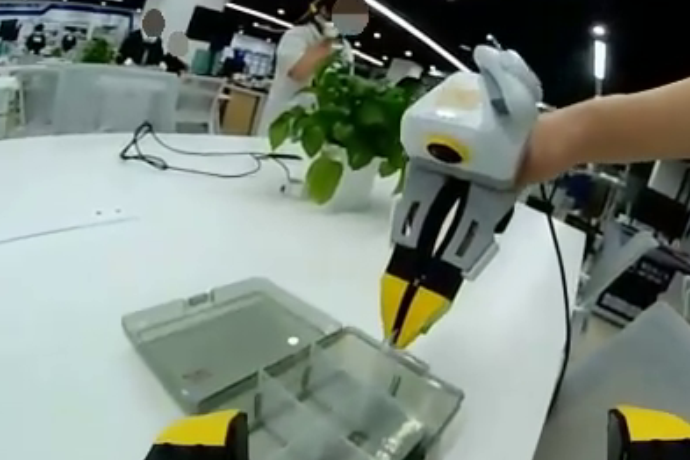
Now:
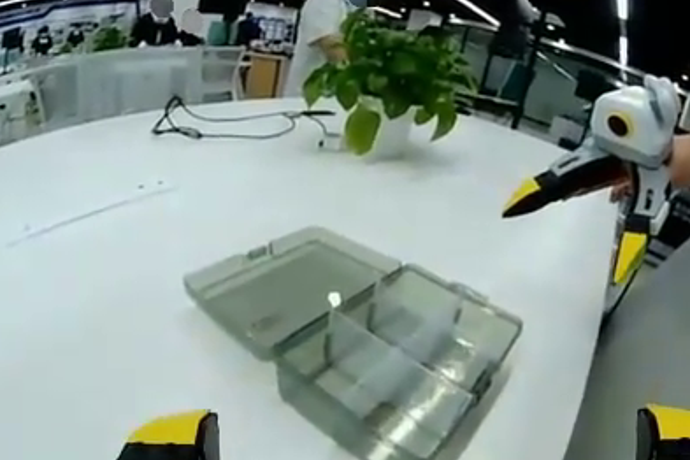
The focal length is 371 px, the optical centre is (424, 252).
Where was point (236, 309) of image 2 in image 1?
[170, 358]
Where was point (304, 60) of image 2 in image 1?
[277, 97]
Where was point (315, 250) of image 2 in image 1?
[258, 302]
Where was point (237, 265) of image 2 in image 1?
[178, 311]
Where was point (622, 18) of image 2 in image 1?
[598, 78]
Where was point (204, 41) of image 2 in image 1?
[188, 68]
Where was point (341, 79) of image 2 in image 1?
[307, 125]
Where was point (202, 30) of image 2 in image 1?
[187, 56]
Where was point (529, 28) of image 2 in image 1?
hidden
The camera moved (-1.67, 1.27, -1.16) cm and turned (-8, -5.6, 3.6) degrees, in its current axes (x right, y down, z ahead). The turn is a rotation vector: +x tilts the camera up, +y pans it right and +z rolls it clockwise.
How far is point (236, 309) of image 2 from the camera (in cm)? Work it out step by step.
Same point in image 1: (170, 358)
Lens distortion: too large to triangulate
Depth ≈ 24.9 cm
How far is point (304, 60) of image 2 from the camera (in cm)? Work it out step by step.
Same point in image 1: (277, 97)
Lens distortion: too large to triangulate
Depth ≈ 150.6 cm
